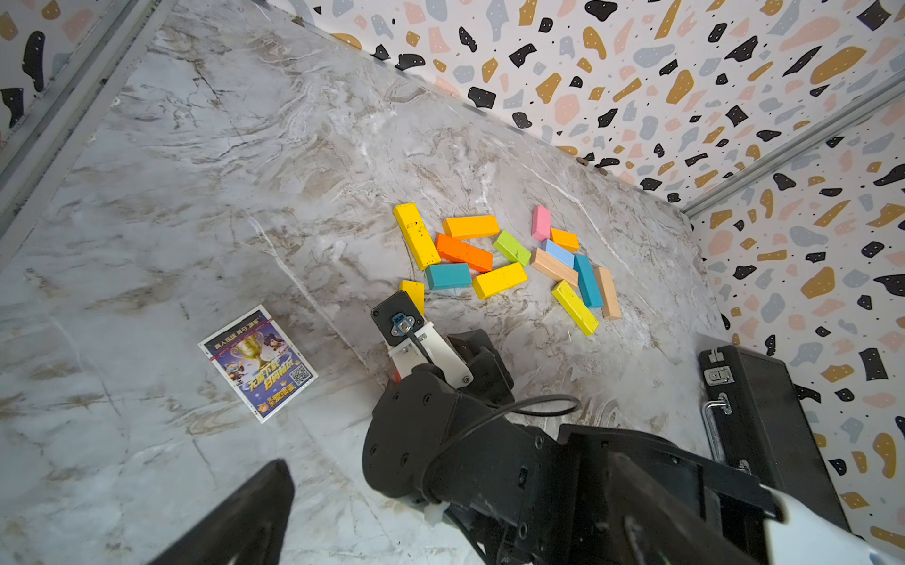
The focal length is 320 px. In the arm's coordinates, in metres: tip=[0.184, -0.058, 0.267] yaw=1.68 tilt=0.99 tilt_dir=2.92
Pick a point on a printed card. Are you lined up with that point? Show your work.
Printed card: pixel (258, 361)
Where the gripper would land, going straight down: (384, 466)
Error right in the image ≈ -0.078 m
Error up in the image ≈ 0.078 m
Image right, in the arm's axes = (cos(yaw), sin(yaw)) = (cos(1.68), sin(1.68)) = (-0.109, 0.994)
Image up, in the arm's axes = (-sin(yaw), cos(yaw)) = (-0.994, -0.109)
Move = error right * image right + error up * image up = -0.078 * (-0.109, 0.994) + 0.078 * (-0.994, -0.109) = (-0.069, -0.086) m
New position = tip + move = (0.184, -0.058) + (-0.069, -0.086) = (0.115, -0.144) m
Length of the move = sqrt((-0.069)^2 + (-0.086)^2) = 0.110 m
Lined up (within 0.02 m)? 0.110 >= 0.02, so no
